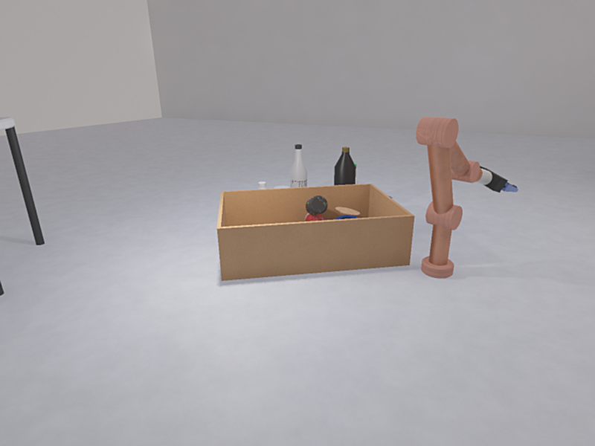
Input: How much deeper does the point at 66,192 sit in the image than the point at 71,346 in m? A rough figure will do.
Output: 1.2 metres
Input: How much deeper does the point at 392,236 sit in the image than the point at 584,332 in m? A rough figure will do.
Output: 0.3 metres
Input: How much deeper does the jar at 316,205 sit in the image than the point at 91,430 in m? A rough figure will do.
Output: 0.7 metres
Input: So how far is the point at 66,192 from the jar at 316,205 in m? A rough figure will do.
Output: 1.5 metres
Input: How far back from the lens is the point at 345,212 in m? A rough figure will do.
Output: 1.4 metres
